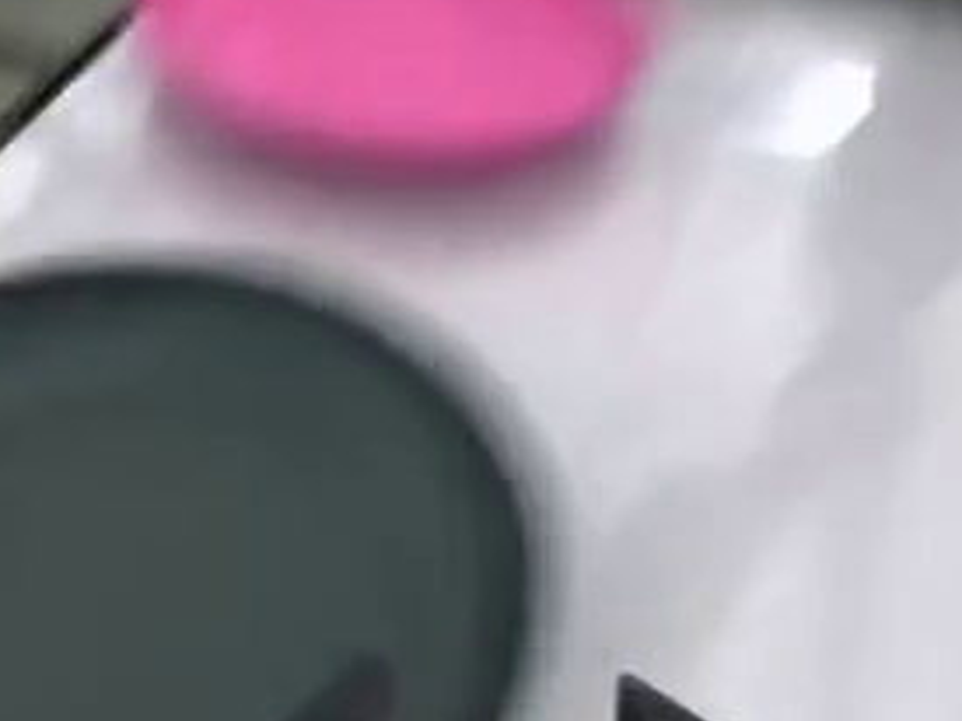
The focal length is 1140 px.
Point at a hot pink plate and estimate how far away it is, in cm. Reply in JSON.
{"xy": [397, 22], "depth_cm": 45.1}
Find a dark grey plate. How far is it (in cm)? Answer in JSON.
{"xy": [117, 495], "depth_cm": 28.6}
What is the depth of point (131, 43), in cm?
43.8
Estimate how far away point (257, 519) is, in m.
0.283
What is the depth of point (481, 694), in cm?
24.5
